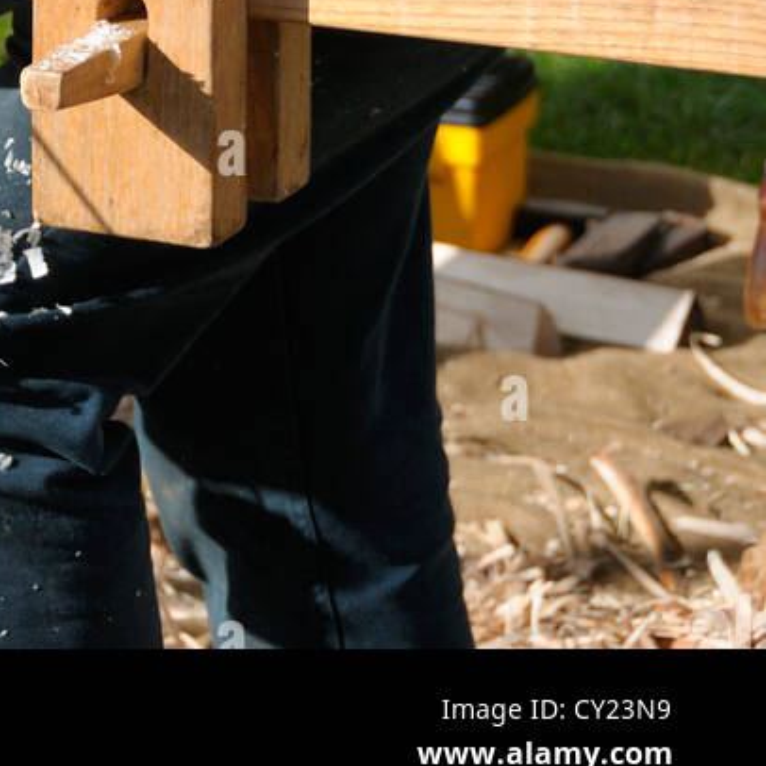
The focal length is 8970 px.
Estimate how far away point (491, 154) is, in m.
7.370
